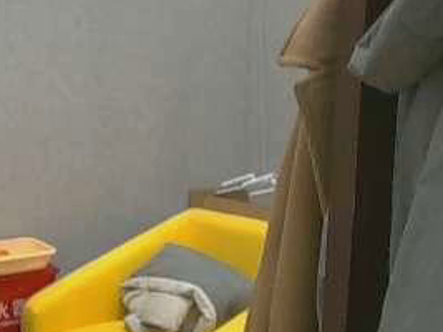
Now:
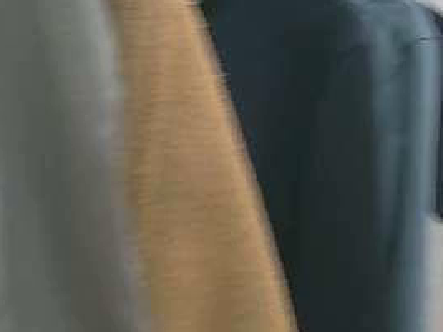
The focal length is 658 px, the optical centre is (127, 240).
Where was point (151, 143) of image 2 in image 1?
out of view
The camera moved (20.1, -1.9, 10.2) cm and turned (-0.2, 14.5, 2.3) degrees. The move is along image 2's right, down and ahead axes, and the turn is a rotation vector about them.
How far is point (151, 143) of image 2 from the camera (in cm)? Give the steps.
In image 1: out of view, so can't triangulate
Depth by eye ≈ 24.9 cm
